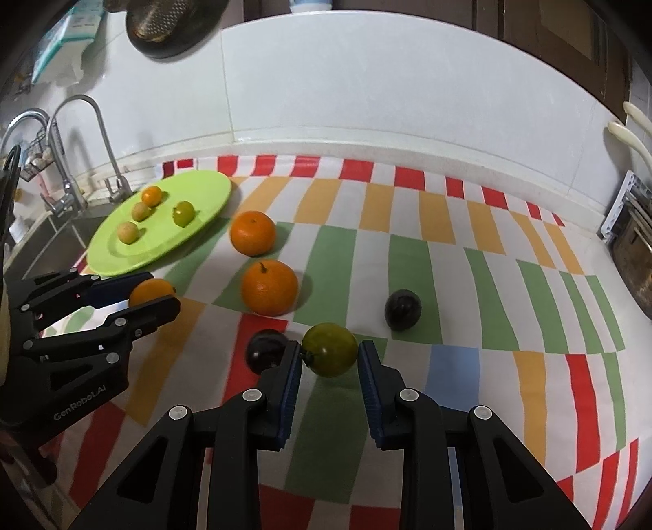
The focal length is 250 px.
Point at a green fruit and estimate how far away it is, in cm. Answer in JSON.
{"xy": [329, 345], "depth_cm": 11.5}
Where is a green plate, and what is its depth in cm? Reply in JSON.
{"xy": [207, 190], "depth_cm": 28.9}
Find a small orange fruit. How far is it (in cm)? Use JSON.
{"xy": [150, 289], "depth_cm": 14.0}
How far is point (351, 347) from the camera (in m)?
0.120
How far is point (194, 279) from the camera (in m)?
0.200
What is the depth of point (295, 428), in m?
0.124
